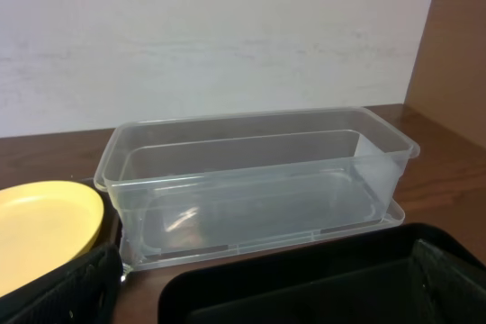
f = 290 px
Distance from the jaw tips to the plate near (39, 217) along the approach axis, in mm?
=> 207
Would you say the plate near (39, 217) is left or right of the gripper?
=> left
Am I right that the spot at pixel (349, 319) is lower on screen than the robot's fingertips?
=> yes
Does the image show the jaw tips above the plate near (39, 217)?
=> no
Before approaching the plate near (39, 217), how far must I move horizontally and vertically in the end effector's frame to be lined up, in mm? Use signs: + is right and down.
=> -259, 130
